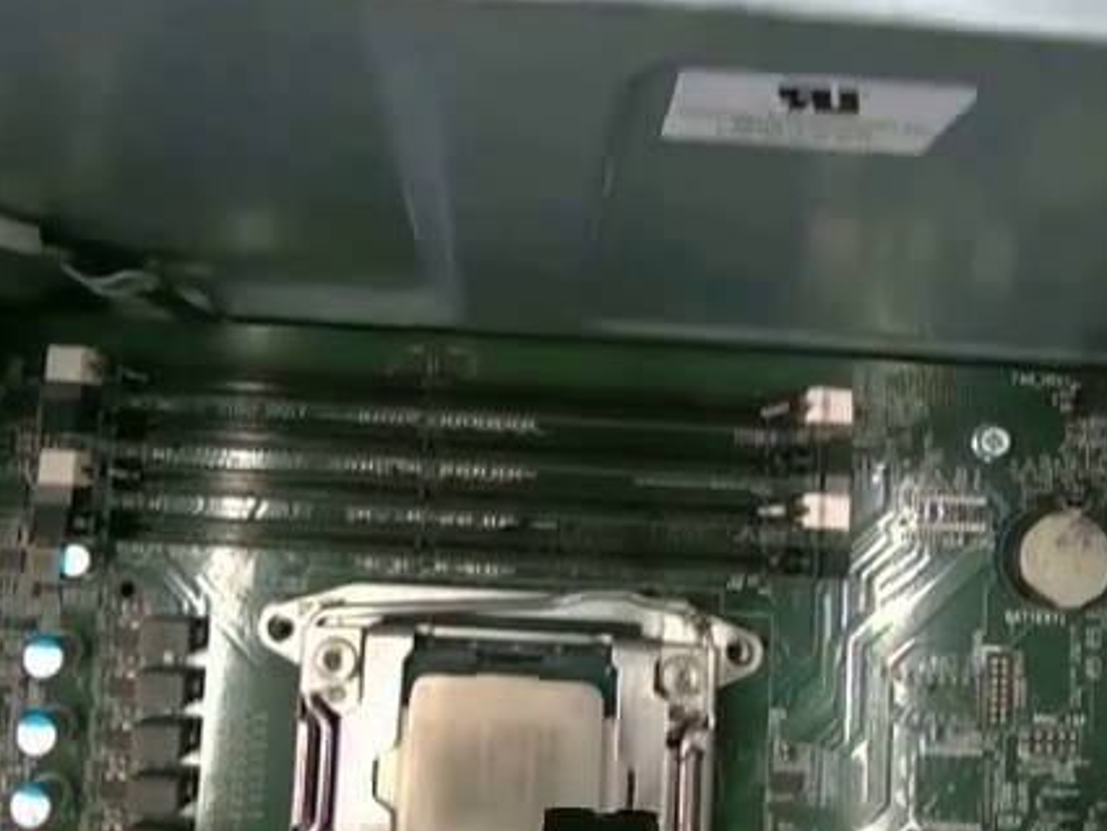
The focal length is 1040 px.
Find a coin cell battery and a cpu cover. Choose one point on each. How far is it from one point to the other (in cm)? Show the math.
Coin cell battery: pixel (1061, 561), depth ≈ 21.0 cm
Cpu cover: pixel (683, 696), depth ≈ 20.6 cm
Offset in the image plane ≈ 8.2 cm
Depth offset = 21.0 - 20.6 = 0.4 cm
Straight-line distance = sqrt(offset in the image plane^2 + depth offset^2) = sqrt(8.2^2 + 0.4^2) = 8.2 cm
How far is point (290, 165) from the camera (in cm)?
13.7
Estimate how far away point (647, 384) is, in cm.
21.5
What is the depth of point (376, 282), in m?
0.197
